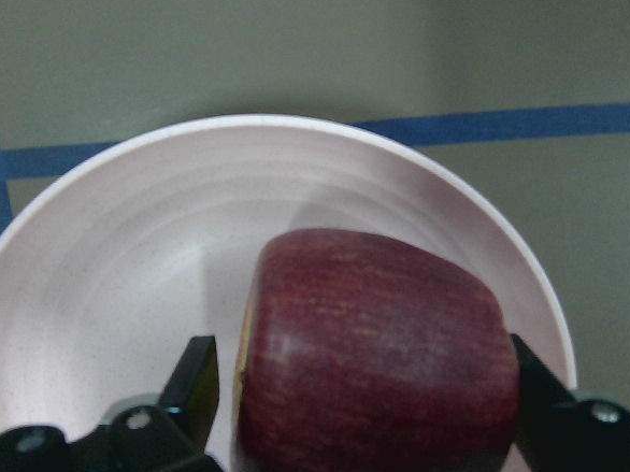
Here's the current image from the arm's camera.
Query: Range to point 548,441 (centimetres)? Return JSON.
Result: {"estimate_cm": 10.8}
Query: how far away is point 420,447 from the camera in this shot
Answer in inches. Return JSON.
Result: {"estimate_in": 4.1}
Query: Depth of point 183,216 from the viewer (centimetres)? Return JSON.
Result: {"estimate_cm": 16.4}
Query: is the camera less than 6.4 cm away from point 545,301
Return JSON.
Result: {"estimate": false}
